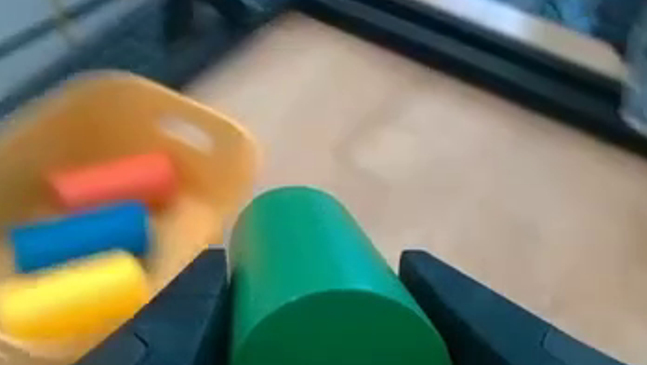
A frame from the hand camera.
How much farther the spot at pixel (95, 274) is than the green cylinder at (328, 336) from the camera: 17 cm.
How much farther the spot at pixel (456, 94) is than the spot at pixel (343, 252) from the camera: 40 cm.
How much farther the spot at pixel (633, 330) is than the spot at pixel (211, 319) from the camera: 27 cm.
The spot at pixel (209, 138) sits 31 cm from the camera.
